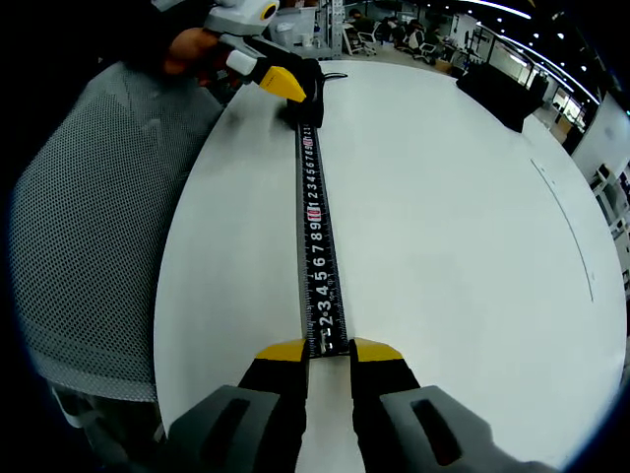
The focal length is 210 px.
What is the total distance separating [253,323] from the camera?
13.2 cm

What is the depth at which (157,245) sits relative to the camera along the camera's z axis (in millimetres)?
174

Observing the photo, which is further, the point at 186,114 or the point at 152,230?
the point at 186,114

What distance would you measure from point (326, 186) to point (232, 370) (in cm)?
17.0

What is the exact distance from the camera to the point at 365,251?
0.156 m

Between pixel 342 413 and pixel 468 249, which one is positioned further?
pixel 468 249

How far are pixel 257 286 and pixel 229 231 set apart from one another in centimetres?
5.7

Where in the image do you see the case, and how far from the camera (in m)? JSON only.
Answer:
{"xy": [307, 98], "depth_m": 0.198}

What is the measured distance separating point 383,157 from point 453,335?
184 mm

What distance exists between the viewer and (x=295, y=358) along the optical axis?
0.268ft

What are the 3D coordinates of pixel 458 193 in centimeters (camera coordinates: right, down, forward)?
(14.3, -5.1, 18.3)

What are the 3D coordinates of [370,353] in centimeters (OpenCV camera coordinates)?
(2.2, 5.2, 8.6)

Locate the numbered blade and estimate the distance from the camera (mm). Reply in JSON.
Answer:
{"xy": [318, 246], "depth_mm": 148}

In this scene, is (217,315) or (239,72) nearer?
(217,315)

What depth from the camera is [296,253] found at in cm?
15.6

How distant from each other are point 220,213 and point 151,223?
0.300 ft

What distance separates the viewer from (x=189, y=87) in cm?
21.2

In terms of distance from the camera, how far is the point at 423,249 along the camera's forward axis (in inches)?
6.10

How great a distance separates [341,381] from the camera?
4.39 inches
